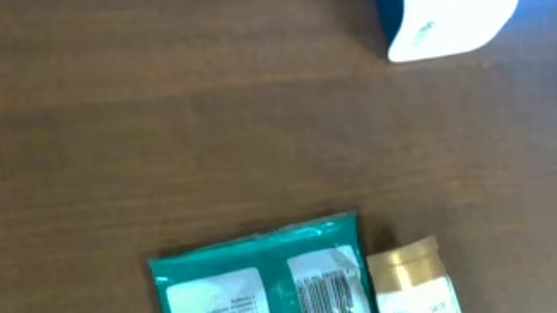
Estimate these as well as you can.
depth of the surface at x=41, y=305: 344 mm
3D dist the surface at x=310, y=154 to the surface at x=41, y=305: 204 mm
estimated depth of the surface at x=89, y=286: 352 mm
